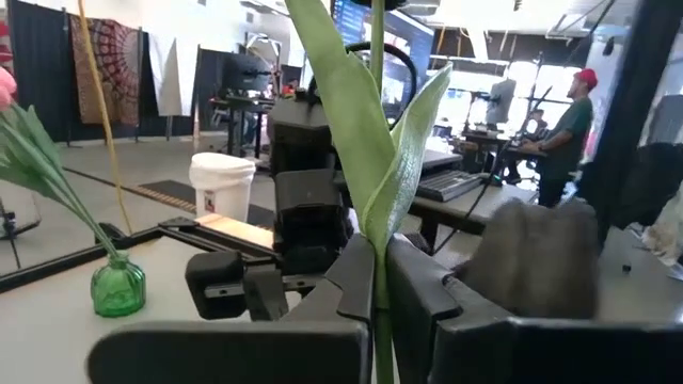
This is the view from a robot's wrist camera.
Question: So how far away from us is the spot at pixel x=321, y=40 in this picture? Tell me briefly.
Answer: Measured from the camera, the spot at pixel x=321, y=40 is 0.11 m away.

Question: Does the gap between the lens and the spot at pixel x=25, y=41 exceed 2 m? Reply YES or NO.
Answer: YES

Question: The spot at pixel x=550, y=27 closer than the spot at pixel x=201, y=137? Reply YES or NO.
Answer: YES

